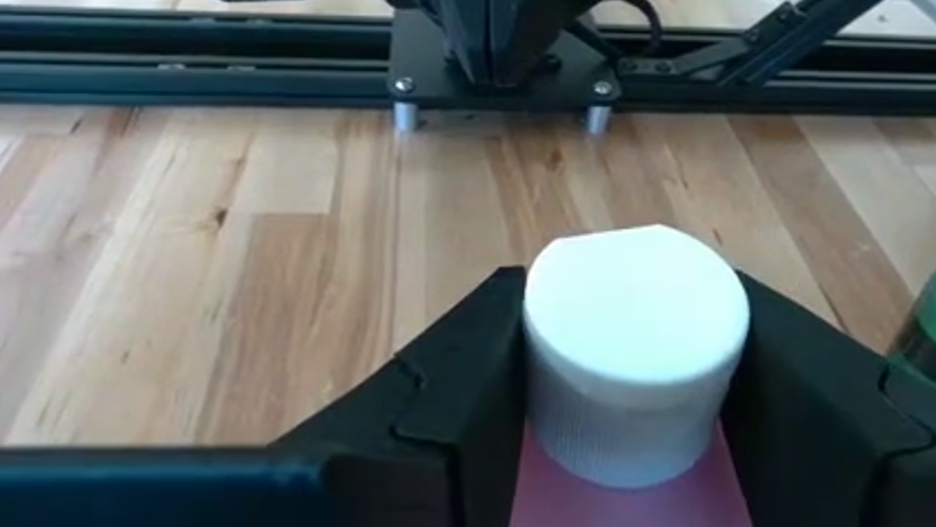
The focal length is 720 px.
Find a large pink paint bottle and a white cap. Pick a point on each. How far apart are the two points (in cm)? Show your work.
Large pink paint bottle: at (628, 510), depth ≈ 8.8 cm
White cap: at (636, 303), depth ≈ 8.5 cm
Gap in the image plane ≈ 2.6 cm
Depth gap = 8.8 − 8.5 = 0.3 cm
Distance = √(gap in the image plane² + depth gap²) = √(2.6² + 0.3²) = 2.6 cm
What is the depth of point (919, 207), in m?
0.38
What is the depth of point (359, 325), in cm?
28.4
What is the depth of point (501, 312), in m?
0.09
